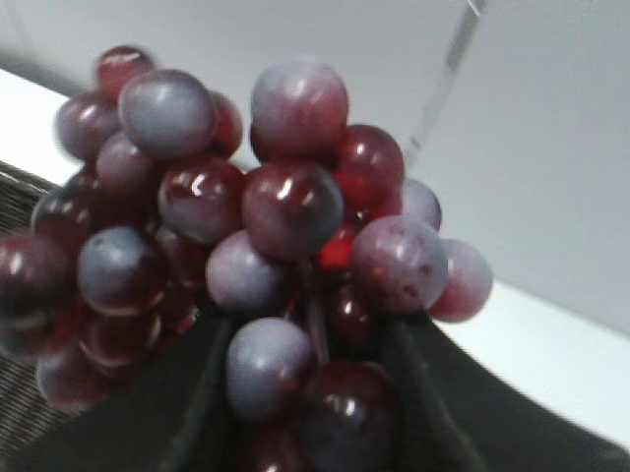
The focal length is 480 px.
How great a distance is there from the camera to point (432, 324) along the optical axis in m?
0.094

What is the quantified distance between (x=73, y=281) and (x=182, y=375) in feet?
0.158

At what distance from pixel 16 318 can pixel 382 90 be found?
0.330 m

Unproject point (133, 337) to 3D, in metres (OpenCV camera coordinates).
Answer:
(-0.042, 0.028, 0.112)

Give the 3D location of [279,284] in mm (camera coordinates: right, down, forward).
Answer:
(-8, 14, 99)

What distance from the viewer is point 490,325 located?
41.3 centimetres

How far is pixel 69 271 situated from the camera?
11.0 centimetres

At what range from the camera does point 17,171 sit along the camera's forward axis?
17.78 inches

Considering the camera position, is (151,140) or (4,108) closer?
(151,140)

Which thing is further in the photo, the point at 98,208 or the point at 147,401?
the point at 98,208

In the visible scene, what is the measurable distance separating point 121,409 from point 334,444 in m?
0.035

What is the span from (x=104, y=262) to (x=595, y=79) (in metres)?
0.313

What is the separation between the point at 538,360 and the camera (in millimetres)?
400

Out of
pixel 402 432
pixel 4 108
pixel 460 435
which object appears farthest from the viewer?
pixel 4 108

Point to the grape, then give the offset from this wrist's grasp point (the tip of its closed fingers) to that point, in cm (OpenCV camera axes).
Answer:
[257,226], offset (-1.1, -2.4, -2.6)

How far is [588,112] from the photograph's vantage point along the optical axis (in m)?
0.323

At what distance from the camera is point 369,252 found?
97 mm

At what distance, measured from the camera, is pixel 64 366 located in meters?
0.113
